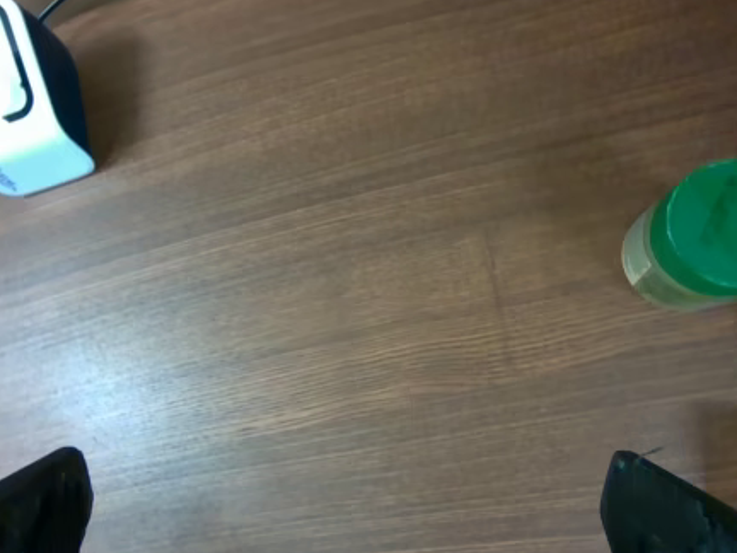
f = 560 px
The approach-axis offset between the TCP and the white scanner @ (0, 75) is 0.34 metres.
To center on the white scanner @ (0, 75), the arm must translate left.
